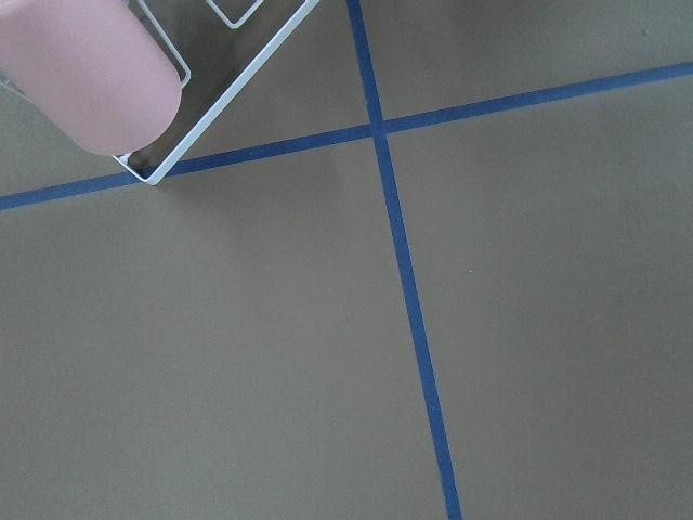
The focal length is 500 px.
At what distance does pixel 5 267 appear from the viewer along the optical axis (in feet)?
1.218

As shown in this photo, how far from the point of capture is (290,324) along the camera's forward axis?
1.196 feet

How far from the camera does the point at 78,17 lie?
9.21 inches

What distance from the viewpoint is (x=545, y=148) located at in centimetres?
36.5

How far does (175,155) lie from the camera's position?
366 millimetres

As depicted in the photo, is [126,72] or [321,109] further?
[321,109]

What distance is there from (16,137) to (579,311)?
0.433 m

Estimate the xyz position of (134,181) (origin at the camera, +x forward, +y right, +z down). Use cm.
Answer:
(37.1, -15.6, -6.0)

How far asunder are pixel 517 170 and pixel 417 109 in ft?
0.278

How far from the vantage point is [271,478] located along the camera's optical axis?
360mm

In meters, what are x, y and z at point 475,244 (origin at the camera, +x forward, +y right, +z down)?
(0.364, 0.093, -0.013)

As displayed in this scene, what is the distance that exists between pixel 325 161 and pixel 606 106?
20.8 cm

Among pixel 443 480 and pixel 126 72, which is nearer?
pixel 126 72

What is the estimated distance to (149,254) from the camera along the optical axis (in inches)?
14.53

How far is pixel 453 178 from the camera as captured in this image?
36.6 cm

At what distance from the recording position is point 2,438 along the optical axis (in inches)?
14.41

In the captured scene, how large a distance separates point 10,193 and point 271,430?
26.1 centimetres

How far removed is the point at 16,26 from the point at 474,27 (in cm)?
29.1

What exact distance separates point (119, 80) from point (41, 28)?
0.045 metres

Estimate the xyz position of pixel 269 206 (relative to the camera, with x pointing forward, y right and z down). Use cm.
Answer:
(36.9, -5.7, -4.1)
